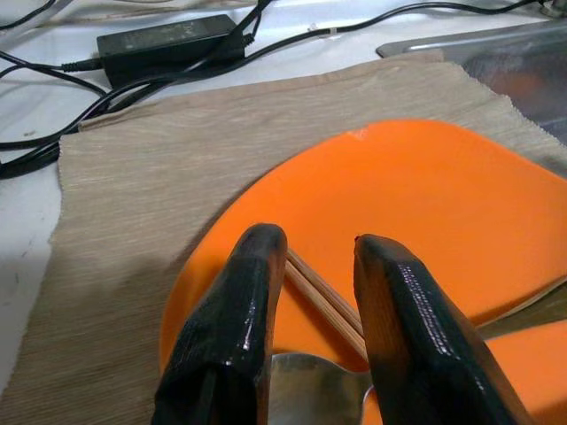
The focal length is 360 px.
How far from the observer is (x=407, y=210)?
20.0 cm

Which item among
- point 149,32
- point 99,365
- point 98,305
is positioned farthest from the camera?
point 149,32

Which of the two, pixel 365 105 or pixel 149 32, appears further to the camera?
pixel 149 32

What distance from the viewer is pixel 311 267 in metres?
0.171

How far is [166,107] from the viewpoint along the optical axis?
0.951 feet

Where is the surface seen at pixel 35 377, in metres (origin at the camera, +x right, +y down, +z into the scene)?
(-0.103, 0.067, 0.146)

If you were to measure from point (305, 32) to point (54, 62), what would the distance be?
25.4cm

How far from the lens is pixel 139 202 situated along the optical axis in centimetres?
21.7

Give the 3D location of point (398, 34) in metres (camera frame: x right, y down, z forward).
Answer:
(0.127, -0.205, 0.405)

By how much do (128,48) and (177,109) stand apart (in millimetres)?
91

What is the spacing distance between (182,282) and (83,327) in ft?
0.164

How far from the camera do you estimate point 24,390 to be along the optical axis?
14.3cm

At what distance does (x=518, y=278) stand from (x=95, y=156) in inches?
10.24

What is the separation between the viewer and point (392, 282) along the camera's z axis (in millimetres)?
73

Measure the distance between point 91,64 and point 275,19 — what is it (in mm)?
195

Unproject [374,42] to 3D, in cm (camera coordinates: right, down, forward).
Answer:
(9.6, -19.0, 39.1)

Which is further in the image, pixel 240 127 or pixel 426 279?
pixel 240 127

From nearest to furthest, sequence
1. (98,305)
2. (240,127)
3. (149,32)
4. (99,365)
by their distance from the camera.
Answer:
(99,365) → (98,305) → (240,127) → (149,32)

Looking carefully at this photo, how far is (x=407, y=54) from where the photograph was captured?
0.338 metres

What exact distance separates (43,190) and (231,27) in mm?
229

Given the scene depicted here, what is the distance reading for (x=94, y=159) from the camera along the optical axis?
240 mm

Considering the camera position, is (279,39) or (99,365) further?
(279,39)

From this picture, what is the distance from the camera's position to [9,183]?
0.777 ft
